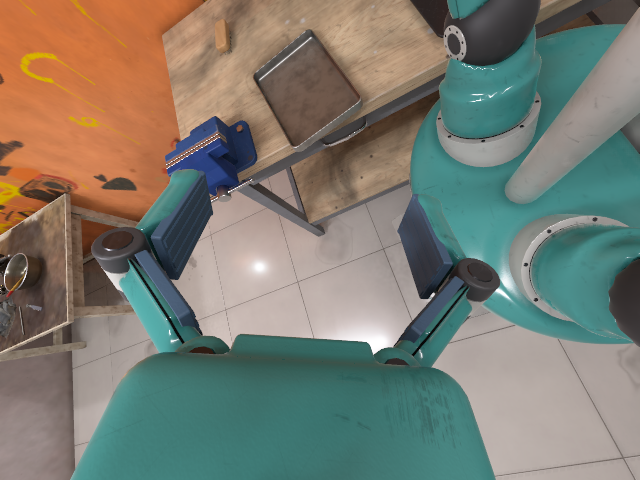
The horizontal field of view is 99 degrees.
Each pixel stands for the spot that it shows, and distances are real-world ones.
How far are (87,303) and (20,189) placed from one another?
3.712 feet

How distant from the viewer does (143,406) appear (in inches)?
1.81

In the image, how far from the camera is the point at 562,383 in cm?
105.1

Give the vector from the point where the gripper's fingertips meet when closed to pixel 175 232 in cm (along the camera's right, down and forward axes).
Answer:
(-4.8, 1.6, -3.5)

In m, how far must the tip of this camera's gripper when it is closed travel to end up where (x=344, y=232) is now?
1.348

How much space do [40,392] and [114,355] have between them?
0.489 m

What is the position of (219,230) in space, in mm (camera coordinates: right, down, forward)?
(-657, -62, 1778)

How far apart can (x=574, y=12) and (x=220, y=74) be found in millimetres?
854

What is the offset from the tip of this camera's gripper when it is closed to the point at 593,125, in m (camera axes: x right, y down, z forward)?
(0.257, -0.087, 0.115)

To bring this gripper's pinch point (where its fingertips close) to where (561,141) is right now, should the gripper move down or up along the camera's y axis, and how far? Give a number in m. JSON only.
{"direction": "up", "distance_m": 0.086}

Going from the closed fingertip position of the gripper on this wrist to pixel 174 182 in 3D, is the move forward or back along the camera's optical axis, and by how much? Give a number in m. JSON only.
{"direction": "back", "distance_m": 0.021}

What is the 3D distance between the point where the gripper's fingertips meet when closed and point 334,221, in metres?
1.379

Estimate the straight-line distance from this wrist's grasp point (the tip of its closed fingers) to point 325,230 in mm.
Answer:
1383

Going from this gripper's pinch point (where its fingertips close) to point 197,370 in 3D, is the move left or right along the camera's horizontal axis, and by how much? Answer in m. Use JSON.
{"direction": "left", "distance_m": 0.018}

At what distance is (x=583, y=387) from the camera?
102.9 centimetres

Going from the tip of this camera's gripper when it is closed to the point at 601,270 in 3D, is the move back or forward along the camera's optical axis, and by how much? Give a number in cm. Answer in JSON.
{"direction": "forward", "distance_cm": 17.2}

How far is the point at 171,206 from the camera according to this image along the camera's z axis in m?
0.102

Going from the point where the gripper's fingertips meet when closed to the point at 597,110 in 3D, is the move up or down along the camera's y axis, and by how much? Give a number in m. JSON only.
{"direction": "up", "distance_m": 0.093}

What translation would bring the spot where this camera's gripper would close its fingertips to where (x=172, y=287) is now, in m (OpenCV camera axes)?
(-0.038, 0.032, -0.056)

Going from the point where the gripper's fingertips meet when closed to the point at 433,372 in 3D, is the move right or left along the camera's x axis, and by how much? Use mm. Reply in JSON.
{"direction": "right", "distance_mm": 29}
